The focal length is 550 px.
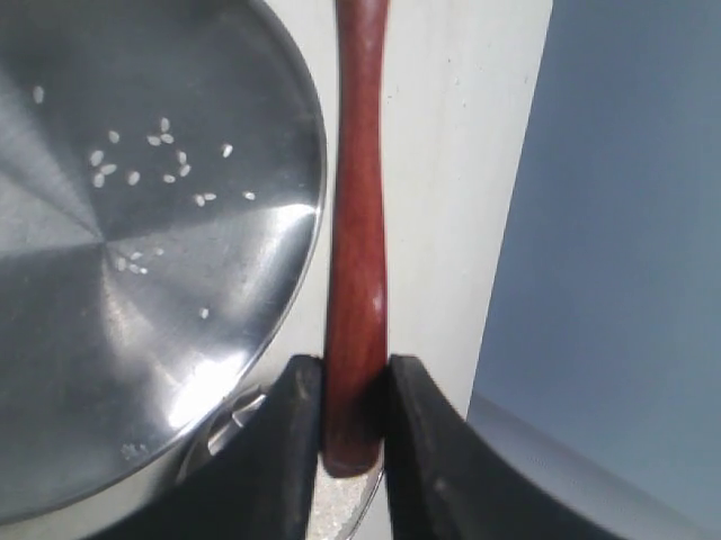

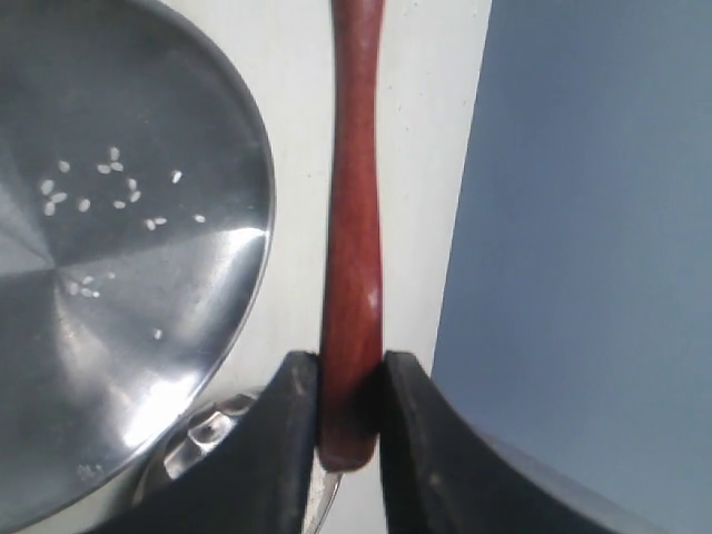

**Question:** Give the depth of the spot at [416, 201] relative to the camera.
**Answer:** 47.5cm.

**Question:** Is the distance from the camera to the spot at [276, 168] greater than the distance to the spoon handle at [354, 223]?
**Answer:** Yes.

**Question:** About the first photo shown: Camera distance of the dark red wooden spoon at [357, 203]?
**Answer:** 11.0cm.

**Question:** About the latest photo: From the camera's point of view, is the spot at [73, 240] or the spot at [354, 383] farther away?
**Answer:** The spot at [73, 240].

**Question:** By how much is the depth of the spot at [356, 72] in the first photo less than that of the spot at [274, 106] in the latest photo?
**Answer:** 16.3cm.

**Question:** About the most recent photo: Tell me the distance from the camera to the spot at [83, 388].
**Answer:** 22.9cm.

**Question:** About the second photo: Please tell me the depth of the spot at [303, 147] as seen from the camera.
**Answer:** 30.8cm.

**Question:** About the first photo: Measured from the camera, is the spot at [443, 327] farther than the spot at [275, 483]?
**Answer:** Yes.

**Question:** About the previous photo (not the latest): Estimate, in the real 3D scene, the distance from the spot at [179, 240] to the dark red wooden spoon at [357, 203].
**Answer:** 13.6cm.

